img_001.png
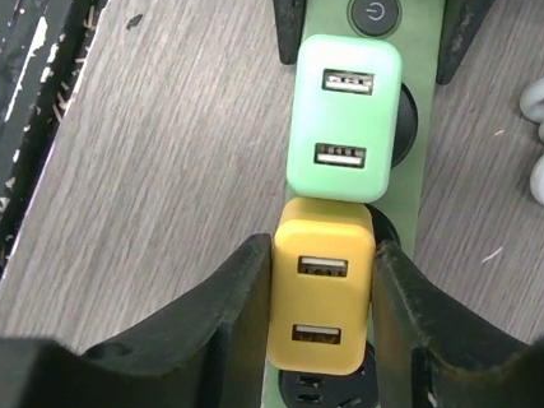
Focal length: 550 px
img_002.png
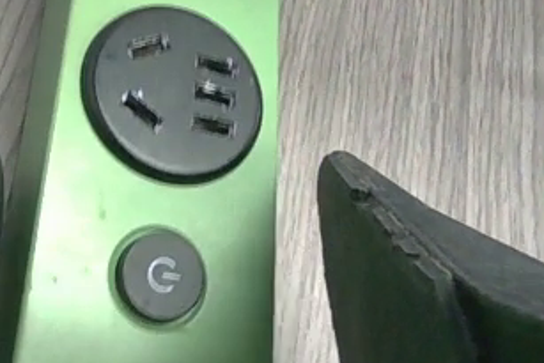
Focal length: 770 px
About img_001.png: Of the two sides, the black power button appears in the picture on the right.
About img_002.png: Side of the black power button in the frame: left.
